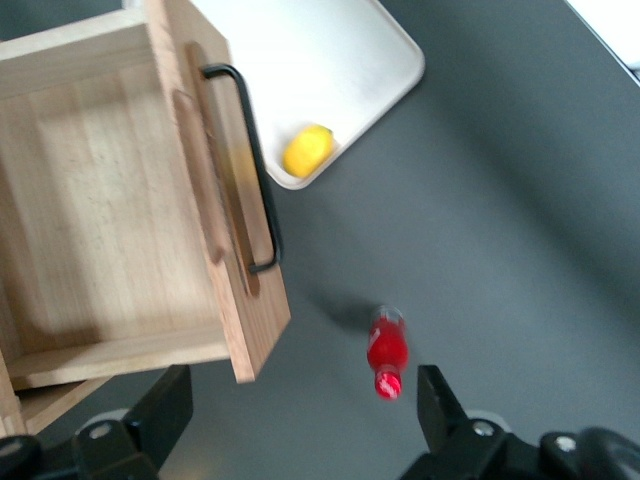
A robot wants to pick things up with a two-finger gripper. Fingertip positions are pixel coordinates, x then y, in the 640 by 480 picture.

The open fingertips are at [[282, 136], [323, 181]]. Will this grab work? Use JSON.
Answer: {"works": true}

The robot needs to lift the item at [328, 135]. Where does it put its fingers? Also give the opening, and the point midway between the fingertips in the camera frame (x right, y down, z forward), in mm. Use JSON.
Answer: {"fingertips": [[293, 134], [327, 170]], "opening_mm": 70, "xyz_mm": [-20, -125, 546]}

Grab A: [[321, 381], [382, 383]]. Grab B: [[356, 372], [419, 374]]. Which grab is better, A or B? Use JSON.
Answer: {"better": "B", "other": "finger_hits_object"}

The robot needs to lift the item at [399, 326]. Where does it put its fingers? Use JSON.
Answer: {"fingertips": [[365, 371], [409, 370]]}

